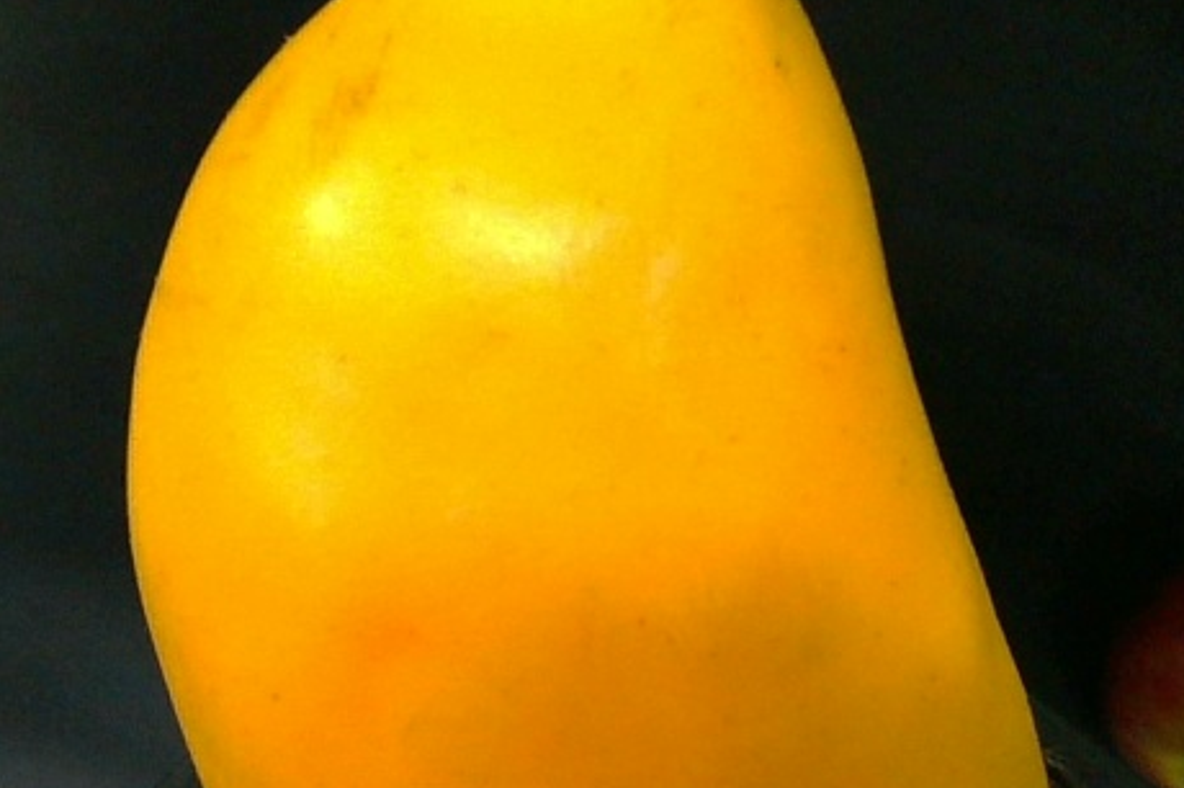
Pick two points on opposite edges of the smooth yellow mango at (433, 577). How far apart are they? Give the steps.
Physical span: about 5.3 cm
Edge pixels: (161, 661), (929, 426)
Span in pixels = sqrt((929 - 161)^2 + (661 - 426)^2) = 803 px
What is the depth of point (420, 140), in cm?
6.1
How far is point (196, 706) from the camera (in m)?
0.066
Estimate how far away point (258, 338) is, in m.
0.062
